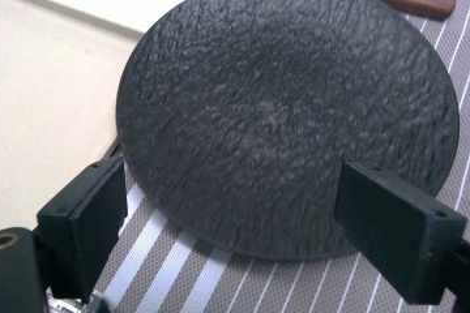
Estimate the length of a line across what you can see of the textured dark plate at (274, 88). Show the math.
Physical size ≈ 20.0 cm
Edges: (119, 130), (457, 130)
Apparent size = 457 - 119 = 338 px
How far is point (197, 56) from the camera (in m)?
0.207
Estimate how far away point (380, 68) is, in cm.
18.9
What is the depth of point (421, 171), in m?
0.155
